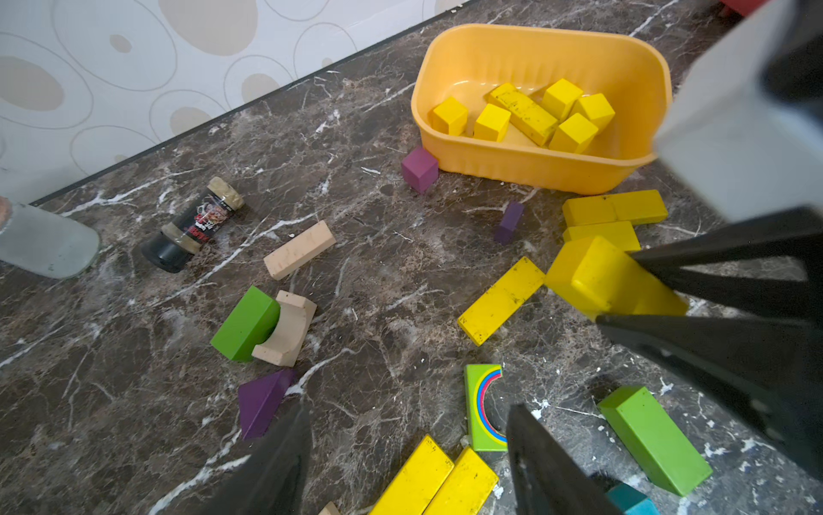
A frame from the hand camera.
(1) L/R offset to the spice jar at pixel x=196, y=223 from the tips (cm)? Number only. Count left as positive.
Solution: 22.9
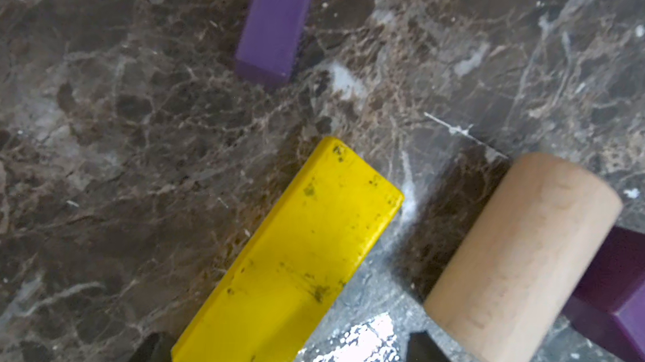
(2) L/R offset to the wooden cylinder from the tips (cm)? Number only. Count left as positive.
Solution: -6.6
